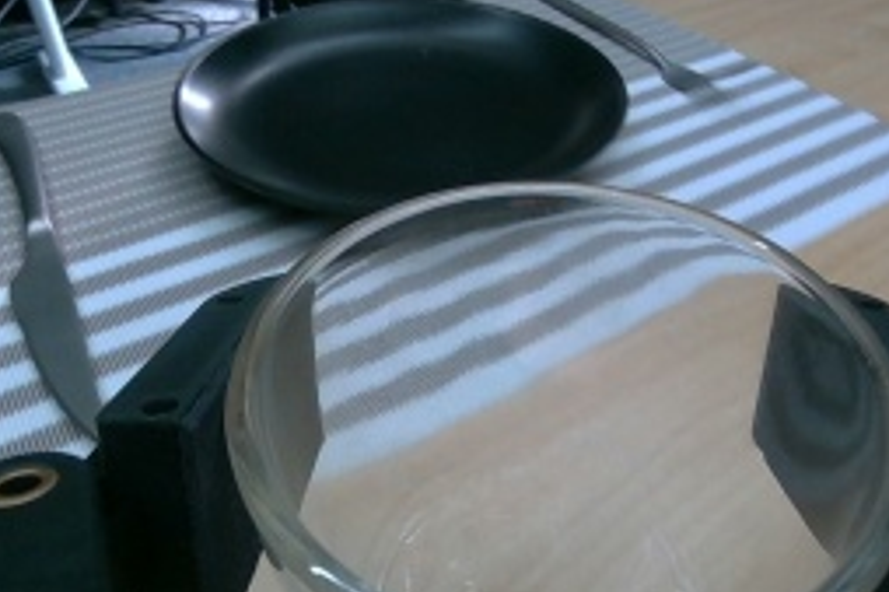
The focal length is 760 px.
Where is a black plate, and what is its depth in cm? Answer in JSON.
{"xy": [362, 103], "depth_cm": 38.3}
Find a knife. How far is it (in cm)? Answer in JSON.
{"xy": [43, 296], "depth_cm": 28.2}
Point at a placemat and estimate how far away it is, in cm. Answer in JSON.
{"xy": [785, 159], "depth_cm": 37.5}
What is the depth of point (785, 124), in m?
0.401
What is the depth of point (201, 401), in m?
0.074
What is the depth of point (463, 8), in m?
0.424
